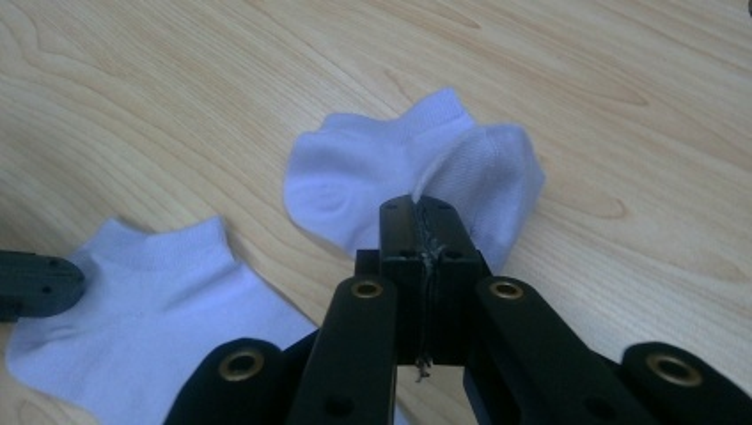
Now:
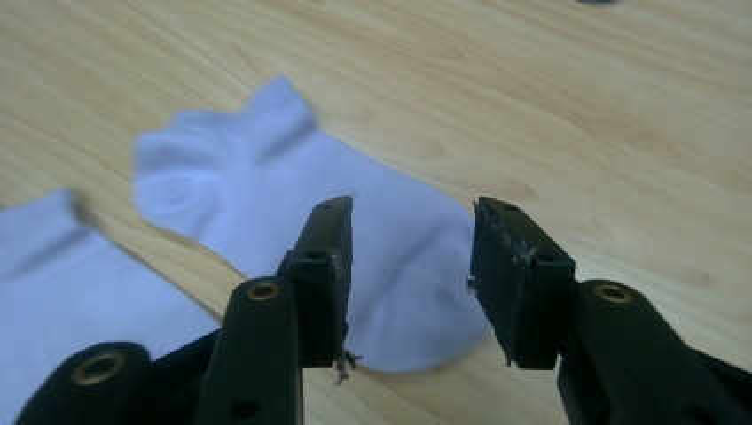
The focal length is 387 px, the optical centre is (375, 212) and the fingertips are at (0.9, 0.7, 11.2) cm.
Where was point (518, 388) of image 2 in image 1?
out of view
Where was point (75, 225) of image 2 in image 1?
[227, 258]
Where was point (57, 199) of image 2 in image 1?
[210, 226]
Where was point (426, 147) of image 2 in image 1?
[608, 207]
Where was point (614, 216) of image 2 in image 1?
out of view
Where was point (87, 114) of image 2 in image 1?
[234, 133]
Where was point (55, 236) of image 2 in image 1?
[209, 268]
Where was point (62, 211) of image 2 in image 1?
[215, 241]
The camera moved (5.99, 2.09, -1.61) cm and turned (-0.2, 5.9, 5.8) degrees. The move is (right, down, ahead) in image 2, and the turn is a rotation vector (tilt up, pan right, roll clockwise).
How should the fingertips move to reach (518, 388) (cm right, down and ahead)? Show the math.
Same point in image 1: out of view, so can't triangulate
Depth: about 15.8 cm
Right of the camera = (x - centre x) * depth / focal length = (518 - 375) * 15.8 / 387 = 5.8 cm
Down from the camera = (y - centre y) * depth / focal length = (388 - 212) * 15.8 / 387 = 7.2 cm
From the fingertips = (right, down, depth) - fingertips = (5.8, 7.2, 15.8) - (0.9, 0.7, 11.2) = (4.9, 6.5, 4.6) cm
Is that point where the fingertips would close? no
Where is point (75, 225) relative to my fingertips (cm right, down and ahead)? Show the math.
Same point in image 1: (227, 258)
Lens distortion: small
Corrected for the turn = (227, 258) rotated by (0.2, -5.9, -5.8) degrees = (185, 276)
Shift in x = 185 - 75 = 110 px
Pixels from centre = 185 - 375 = -190 px
Depth = (focal length * move right - pixels from centre * move ahead) / shift = (387 * 5.99 - (-190) * (-1.61)) / 110 = (2318.13 - 305.9) / 110 = 2012.23 / 110 = 18.3 cm
Right of the camera: about -14.4 cm
Down from the camera: about 0.7 cm
From the fingertips = (right, down, depth) - fingertips = (-14.4, 0.7, 18.3) - (0.9, 0.7, 11.2) = (-15.3, 0.0, 7.1) cm
Is that point where the fingertips would close? no
